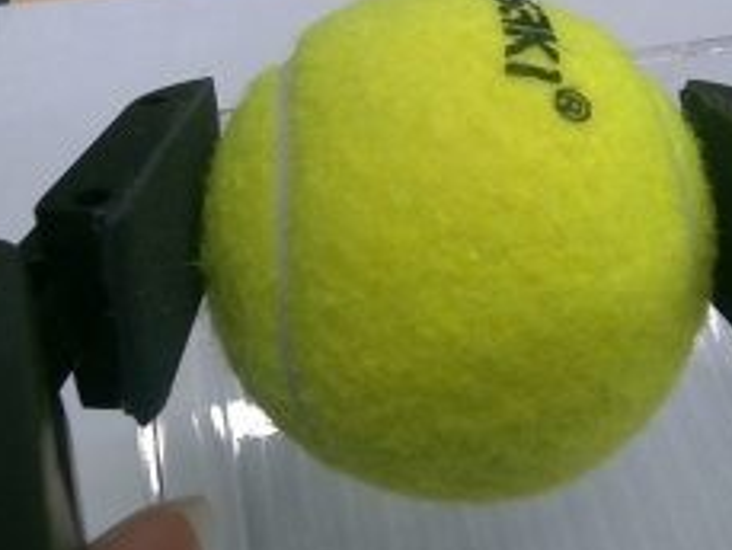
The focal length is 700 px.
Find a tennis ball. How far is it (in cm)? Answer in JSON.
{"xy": [455, 254], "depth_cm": 7.5}
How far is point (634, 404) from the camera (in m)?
0.085
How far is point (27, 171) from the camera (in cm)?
22.5
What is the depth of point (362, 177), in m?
0.078
